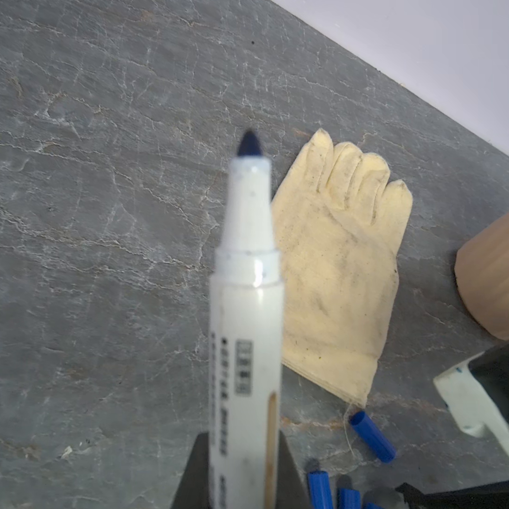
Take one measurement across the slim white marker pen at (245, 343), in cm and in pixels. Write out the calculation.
Actual size ≈ 1.3 cm
Edges: (210, 343), (281, 343)
Size in pixels = 281 − 210 = 71 px
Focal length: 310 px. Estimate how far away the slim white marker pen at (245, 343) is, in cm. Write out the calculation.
Depth = focal length × actual size / size in pixels = 310 × 1.3 / 71 = 5.7 cm
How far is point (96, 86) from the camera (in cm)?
26.6
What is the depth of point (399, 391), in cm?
26.0
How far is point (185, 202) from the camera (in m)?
0.26
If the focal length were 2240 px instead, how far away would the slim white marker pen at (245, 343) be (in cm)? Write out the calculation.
Depth = focal length × actual size / size in pixels = 2240 × 1.3 / 71 = 41.0 cm
